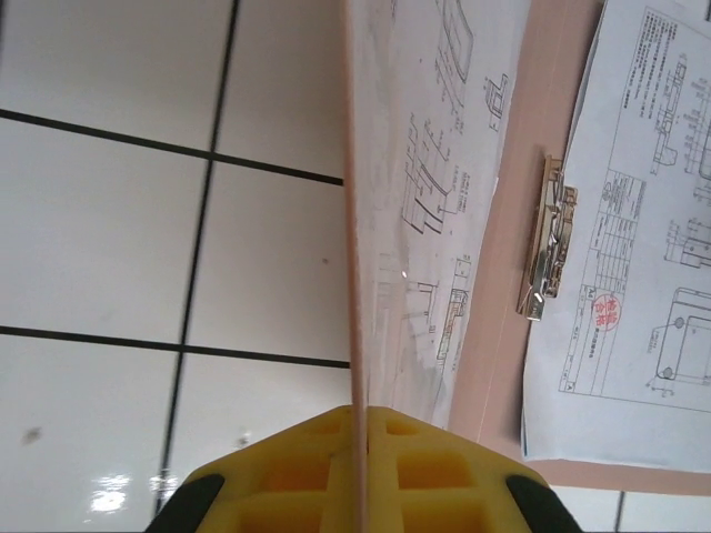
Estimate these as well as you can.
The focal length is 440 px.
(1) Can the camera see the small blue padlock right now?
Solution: no
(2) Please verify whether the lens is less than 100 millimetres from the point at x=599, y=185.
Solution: no
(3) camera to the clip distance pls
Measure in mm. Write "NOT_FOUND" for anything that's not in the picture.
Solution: approximately 274 millimetres
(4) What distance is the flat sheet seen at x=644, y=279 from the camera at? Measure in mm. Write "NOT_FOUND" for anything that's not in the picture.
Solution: approximately 294 millimetres
